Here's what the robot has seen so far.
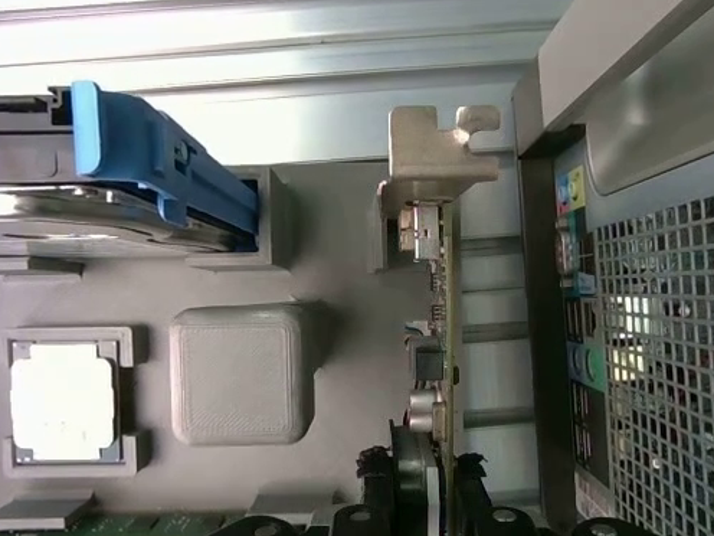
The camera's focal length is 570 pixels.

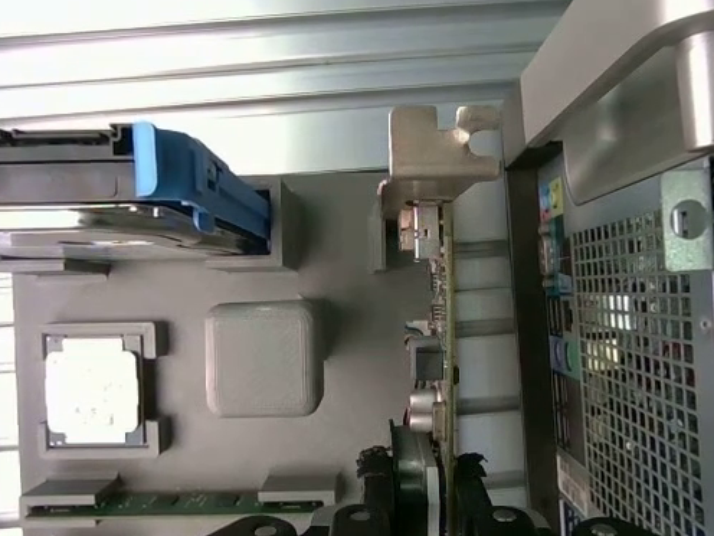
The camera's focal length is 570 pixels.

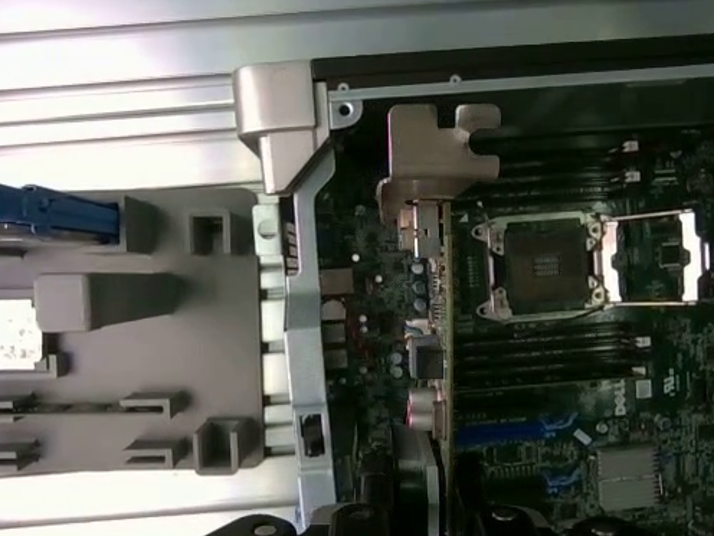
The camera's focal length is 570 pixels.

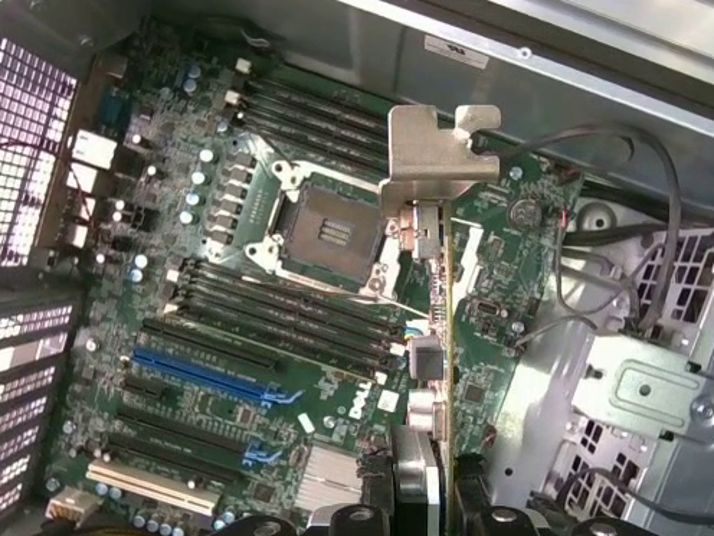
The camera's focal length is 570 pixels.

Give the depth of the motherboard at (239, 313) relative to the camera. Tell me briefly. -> Close to 37.2 cm.
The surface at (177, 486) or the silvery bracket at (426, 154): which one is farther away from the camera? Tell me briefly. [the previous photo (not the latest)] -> the surface at (177, 486)
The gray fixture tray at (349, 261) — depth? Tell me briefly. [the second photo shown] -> Estimated at 28.4 cm.
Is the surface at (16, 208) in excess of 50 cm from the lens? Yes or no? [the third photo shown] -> No
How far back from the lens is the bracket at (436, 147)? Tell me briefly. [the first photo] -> Roughly 13.1 cm.
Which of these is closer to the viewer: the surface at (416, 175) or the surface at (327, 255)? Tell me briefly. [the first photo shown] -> It's the surface at (416, 175).
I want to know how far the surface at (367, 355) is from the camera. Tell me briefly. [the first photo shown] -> It's about 25.7 cm away.
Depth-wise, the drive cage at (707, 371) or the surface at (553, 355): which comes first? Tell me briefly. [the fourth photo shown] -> The drive cage at (707, 371) is nearer the lens.
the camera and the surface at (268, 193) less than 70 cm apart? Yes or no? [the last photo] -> Yes
